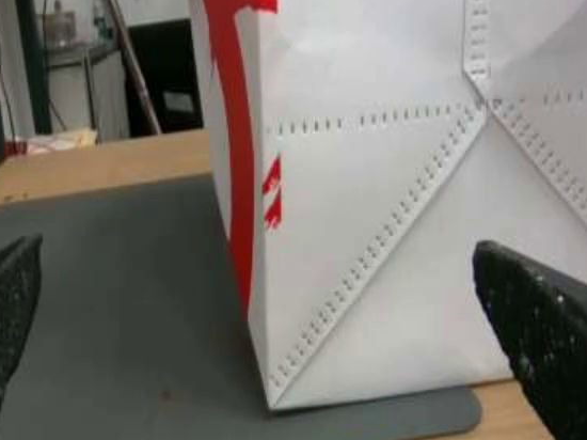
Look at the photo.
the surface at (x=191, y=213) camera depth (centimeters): 49.8
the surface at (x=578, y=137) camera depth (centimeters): 24.2
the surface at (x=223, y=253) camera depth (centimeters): 41.6
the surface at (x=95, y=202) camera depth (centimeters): 55.2
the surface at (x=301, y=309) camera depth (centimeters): 23.3
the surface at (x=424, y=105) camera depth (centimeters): 22.3
